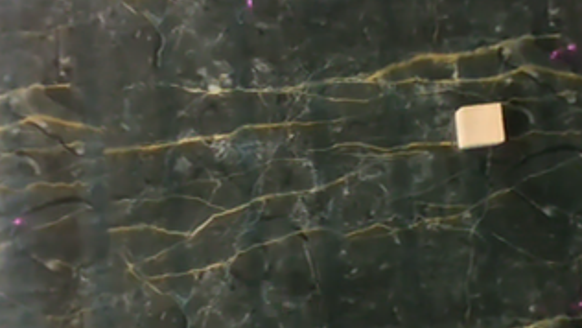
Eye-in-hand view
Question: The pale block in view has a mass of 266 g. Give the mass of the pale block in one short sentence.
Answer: The pale block has a mass of 266 g.

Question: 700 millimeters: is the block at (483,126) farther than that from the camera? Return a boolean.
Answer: false

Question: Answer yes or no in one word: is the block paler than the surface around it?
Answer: Yes

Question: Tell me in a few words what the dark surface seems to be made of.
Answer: Marble or a marble-look material

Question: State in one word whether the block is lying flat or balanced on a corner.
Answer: Flat

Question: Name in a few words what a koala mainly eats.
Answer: Eucalyptus leaves

